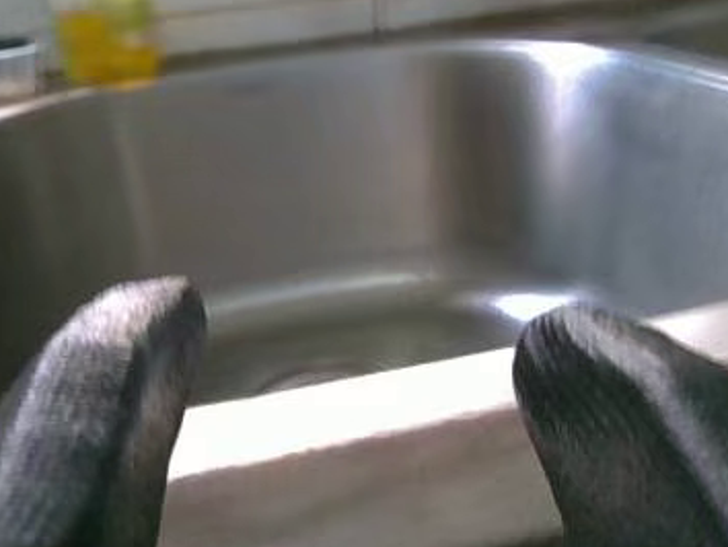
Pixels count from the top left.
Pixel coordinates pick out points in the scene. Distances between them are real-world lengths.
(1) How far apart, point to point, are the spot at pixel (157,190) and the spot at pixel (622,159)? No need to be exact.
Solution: Straight line: 32 centimeters.
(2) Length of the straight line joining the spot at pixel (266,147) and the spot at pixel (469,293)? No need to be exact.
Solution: About 19 centimeters.
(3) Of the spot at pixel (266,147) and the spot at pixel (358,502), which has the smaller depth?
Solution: That would be the spot at pixel (358,502).
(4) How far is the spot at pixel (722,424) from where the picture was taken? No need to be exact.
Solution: I'd estimate 7 centimeters.
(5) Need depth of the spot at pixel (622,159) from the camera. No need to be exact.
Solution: It's 56 centimeters away.
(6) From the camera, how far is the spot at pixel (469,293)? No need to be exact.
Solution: Roughly 66 centimeters.
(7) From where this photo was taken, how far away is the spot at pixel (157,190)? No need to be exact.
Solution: Approximately 62 centimeters.
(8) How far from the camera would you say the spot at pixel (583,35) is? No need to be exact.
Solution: Around 63 centimeters.
